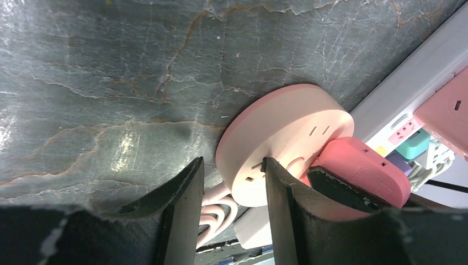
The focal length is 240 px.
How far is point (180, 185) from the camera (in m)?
0.097
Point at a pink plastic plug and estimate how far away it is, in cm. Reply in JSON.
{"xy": [346, 157], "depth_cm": 15.6}
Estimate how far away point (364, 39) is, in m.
0.155
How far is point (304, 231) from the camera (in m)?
0.064
